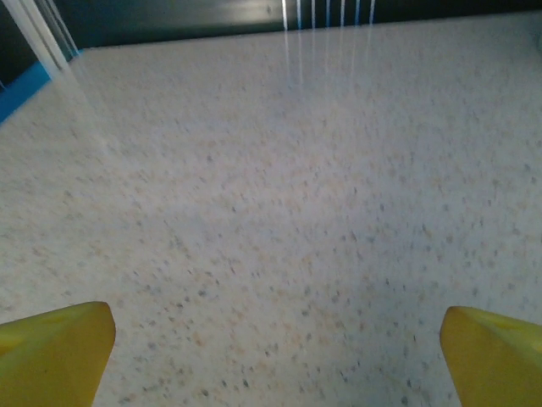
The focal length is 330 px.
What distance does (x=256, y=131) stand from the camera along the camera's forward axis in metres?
0.264

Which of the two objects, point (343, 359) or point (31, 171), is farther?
point (31, 171)

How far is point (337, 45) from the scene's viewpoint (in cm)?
36.4

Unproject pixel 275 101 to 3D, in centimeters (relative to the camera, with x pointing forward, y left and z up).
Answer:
(29.4, -0.4, 9.0)

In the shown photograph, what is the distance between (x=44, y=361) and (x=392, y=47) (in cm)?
38.6

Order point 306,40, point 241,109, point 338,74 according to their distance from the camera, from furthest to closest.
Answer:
point 306,40 > point 338,74 > point 241,109

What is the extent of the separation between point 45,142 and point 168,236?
18.1cm

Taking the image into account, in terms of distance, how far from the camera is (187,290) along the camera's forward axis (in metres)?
0.170

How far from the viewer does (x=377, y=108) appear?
10.58 inches

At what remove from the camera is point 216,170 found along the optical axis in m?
0.235

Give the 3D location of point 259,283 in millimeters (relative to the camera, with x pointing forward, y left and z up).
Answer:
(169, 6, -41)

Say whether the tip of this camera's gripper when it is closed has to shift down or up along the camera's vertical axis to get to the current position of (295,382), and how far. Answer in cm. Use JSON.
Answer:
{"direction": "down", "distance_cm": 4.0}

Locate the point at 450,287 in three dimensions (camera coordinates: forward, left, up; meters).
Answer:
(0.156, -0.086, -0.040)

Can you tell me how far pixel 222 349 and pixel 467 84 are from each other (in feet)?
0.943

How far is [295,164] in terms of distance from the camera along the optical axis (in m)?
0.231

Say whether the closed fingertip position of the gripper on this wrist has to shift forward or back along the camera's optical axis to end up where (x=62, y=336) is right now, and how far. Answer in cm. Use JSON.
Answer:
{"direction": "back", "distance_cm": 1.9}

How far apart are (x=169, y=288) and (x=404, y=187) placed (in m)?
0.150

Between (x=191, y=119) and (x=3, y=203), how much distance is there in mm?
153

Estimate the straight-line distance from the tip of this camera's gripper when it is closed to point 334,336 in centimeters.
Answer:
6.5

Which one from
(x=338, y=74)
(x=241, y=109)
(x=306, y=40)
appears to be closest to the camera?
(x=241, y=109)

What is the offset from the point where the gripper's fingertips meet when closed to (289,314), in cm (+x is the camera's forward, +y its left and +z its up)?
(6.3, -0.7, -1.8)

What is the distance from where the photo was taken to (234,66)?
0.354 m

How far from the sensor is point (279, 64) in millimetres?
347

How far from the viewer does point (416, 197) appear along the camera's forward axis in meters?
0.198

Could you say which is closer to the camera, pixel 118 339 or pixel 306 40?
pixel 118 339

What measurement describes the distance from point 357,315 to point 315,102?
194 millimetres
